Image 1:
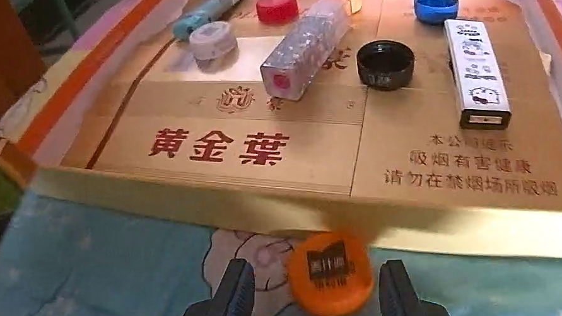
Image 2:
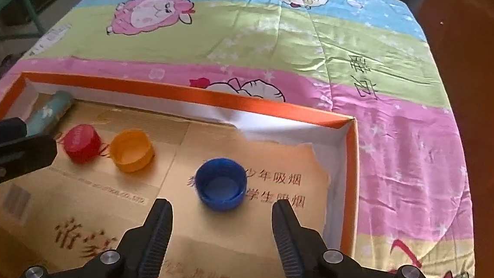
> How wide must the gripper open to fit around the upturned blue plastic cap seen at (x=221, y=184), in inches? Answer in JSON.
{"result_in": 1.2}
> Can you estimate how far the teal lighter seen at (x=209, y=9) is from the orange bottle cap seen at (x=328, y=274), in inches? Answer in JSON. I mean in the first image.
{"result_in": 8.9}
